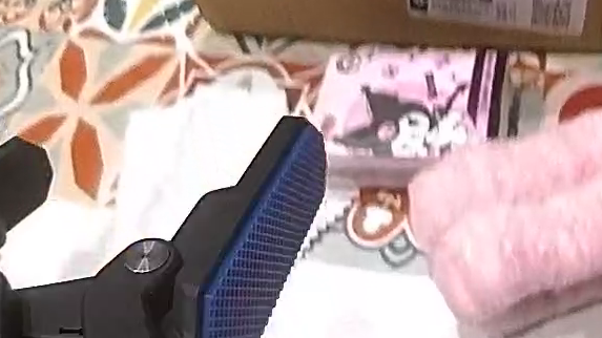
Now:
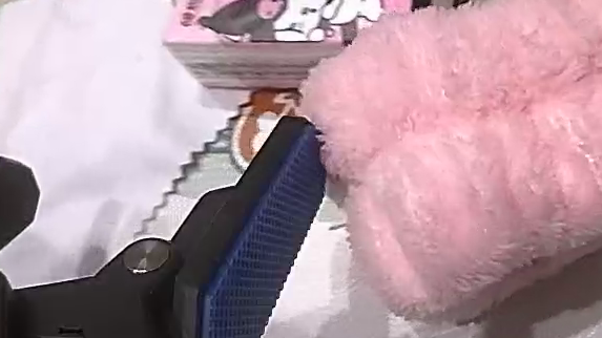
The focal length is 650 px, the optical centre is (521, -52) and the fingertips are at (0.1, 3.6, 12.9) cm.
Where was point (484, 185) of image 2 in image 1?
[509, 244]
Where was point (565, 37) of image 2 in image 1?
[567, 156]
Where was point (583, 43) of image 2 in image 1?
[578, 160]
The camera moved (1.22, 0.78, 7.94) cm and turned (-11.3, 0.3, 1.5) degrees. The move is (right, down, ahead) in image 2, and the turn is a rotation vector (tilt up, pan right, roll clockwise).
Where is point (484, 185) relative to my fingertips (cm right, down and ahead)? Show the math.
In image 1: (509, 244)
Lens distortion: too large to triangulate
Depth by eye ~ 9.7 cm
Right of the camera ~ -0.6 cm
Down from the camera ~ 3.7 cm
Offset = (right, down, depth) - fingertips = (-0.6, 3.7, 9.7) - (0.1, 3.6, 12.9) = (-0.7, 0.1, -3.2) cm
Between the fingers? maybe
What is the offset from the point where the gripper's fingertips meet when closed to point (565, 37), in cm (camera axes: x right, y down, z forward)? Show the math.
In image 1: (567, 156)
Lens distortion: too large to triangulate
Depth by eye ~ 11.3 cm
Right of the camera = (x - centre x) * depth / focal length = (565 - 521) * 11.3 / 650 = 0.8 cm
Down from the camera = (y - centre y) * depth / focal length = (37 - (-52)) * 11.3 / 650 = 1.5 cm
Offset = (right, down, depth) - fingertips = (0.8, 1.5, 11.3) - (0.1, 3.6, 12.9) = (0.7, -2.1, -1.6) cm
Between the fingers? no
